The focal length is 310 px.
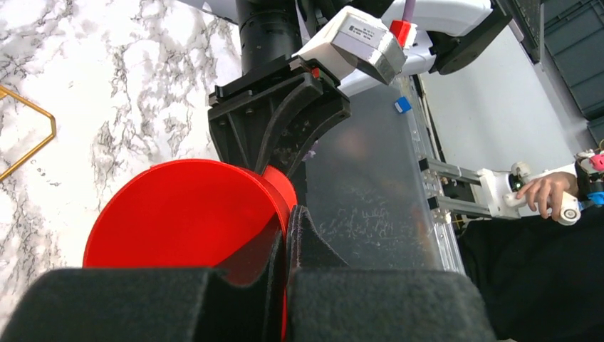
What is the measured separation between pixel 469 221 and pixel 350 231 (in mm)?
730

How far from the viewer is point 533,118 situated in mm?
1991

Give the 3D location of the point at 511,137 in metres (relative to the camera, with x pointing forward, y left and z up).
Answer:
(2.086, -1.413, 0.256)

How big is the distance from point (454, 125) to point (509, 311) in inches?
71.06

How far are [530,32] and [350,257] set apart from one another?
508mm

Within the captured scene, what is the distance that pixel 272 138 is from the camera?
23.5 cm

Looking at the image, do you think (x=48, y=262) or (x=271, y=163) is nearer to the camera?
(x=271, y=163)

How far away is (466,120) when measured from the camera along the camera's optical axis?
233.3 centimetres

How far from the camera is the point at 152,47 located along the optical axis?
1.714 ft

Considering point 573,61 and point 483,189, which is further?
point 573,61

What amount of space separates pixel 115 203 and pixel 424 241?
726 mm

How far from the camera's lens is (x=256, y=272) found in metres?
0.073

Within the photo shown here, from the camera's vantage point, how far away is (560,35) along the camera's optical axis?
185.2 centimetres

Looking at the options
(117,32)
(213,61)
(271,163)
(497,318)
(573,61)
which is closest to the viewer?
(271,163)

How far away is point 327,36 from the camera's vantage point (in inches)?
8.65

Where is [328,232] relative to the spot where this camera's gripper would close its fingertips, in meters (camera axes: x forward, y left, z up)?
(0.436, -0.052, -0.091)

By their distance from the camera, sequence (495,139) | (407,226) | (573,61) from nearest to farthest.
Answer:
(407,226)
(573,61)
(495,139)

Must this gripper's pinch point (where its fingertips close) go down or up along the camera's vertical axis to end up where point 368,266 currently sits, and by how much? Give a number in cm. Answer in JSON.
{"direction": "down", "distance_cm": 16.4}

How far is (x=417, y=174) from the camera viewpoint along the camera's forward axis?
2.719 feet

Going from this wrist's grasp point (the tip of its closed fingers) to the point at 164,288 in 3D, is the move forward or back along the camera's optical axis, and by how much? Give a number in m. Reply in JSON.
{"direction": "back", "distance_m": 0.117}

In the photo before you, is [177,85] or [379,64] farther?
[177,85]

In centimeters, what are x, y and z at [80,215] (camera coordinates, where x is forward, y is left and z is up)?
(37.8, 27.8, -5.1)

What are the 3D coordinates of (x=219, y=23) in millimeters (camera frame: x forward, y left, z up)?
(630, 177, 311)

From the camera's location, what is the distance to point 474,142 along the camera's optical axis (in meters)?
2.279

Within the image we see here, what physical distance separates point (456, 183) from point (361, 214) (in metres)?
0.439

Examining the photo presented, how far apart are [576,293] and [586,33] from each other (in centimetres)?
175.1

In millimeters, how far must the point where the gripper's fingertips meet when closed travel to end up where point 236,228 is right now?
33
